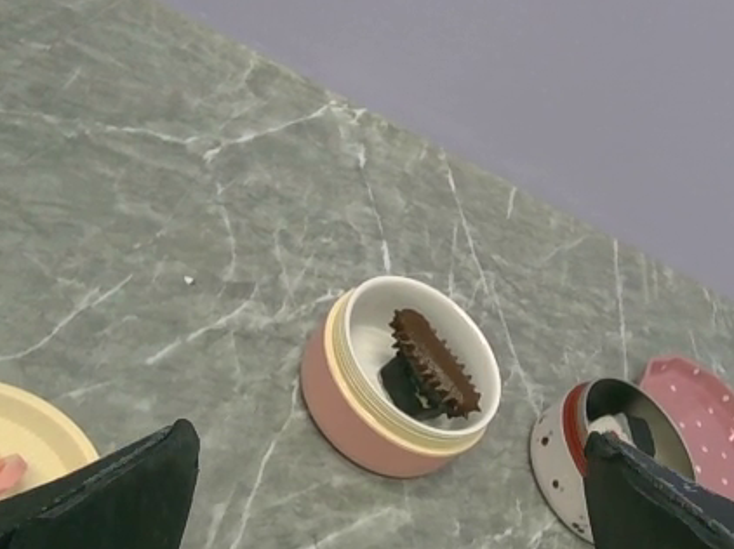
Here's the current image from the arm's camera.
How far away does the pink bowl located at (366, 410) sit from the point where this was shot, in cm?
36.2
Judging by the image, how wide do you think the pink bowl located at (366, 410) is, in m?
0.112
